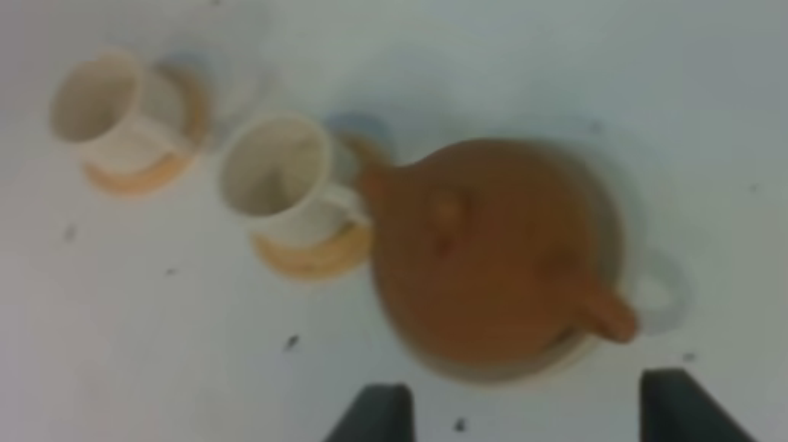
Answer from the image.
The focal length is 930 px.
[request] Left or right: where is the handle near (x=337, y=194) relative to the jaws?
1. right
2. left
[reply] 2
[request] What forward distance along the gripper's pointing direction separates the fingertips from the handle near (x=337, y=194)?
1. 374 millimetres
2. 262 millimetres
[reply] 2
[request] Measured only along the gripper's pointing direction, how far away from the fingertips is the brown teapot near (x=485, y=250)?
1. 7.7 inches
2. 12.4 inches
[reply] 1
